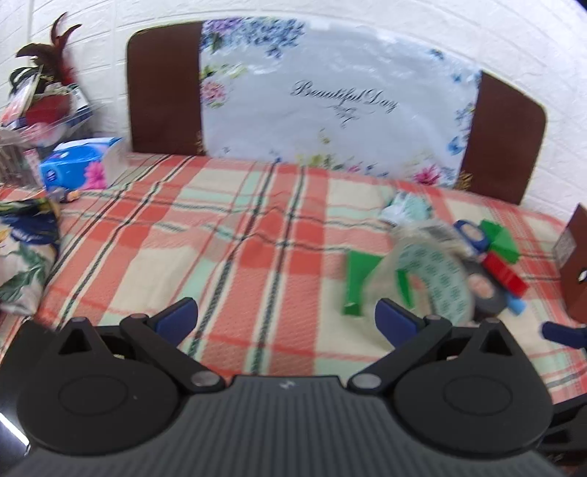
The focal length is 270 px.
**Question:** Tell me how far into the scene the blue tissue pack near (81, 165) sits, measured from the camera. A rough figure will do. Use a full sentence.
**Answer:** The distance from the camera to the blue tissue pack near (81, 165) comes out to 30cm.

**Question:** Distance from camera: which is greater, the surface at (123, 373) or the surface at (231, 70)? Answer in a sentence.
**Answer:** Of the surface at (123, 373) and the surface at (231, 70), the more remote from the camera is the surface at (231, 70).

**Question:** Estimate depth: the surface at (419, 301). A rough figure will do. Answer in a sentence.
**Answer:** Relative to the camera, the surface at (419, 301) sits at a depth of 22cm.

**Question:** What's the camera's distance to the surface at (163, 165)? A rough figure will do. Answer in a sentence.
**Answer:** Looking through the camera, the surface at (163, 165) is about 41cm away.

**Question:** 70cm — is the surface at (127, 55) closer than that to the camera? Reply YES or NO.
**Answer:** YES

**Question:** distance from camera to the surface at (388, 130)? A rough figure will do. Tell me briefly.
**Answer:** The depth of the surface at (388, 130) is 40cm.

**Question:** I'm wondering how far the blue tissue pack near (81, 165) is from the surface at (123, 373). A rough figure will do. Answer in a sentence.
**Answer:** Between the surface at (123, 373) and the blue tissue pack near (81, 165), the distance is 38cm.

